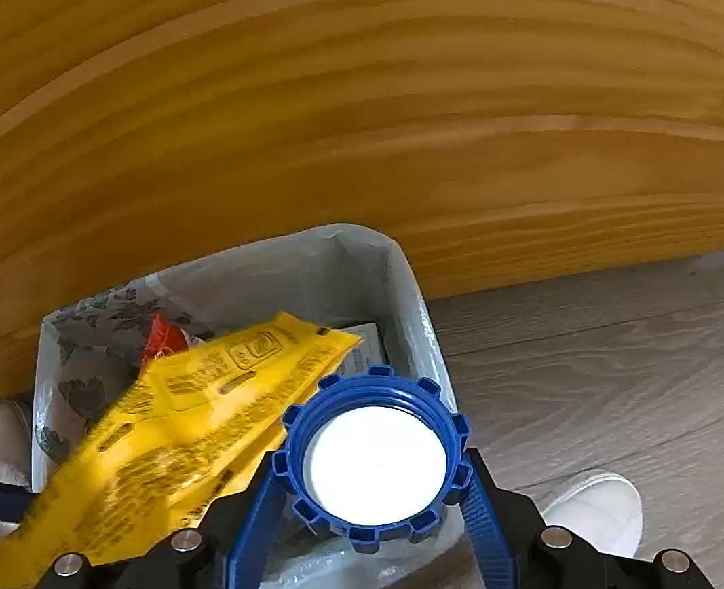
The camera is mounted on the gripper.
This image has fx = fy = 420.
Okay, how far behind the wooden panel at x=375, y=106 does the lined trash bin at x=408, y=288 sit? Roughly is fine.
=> About 48 millimeters.
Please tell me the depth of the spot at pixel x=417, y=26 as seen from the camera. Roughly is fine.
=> About 127 millimeters.
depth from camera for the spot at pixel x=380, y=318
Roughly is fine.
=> About 289 millimeters.
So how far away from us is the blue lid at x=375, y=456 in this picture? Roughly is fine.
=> About 110 millimeters.
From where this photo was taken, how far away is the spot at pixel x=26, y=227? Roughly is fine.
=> About 163 millimeters.
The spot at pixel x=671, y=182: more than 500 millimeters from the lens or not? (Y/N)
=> N.
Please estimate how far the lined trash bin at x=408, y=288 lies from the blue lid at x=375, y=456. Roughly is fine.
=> About 110 millimeters.
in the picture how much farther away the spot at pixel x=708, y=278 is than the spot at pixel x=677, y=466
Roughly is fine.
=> About 91 millimeters.
